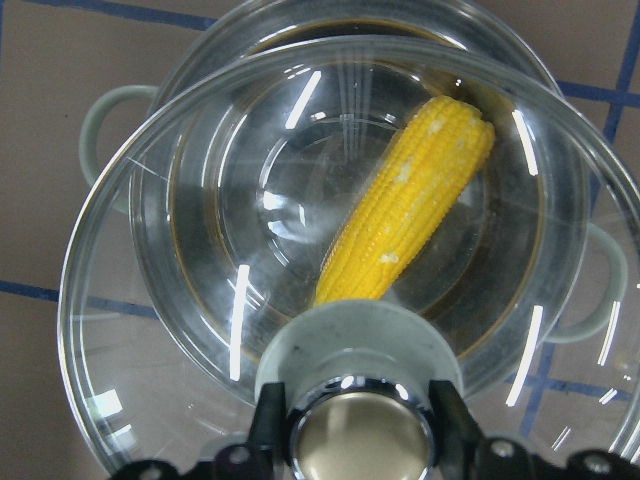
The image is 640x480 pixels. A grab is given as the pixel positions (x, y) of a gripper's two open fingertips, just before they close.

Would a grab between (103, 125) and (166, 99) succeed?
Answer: No

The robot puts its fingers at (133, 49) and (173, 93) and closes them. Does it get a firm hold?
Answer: No

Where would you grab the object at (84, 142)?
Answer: [[106, 89], [144, 130]]

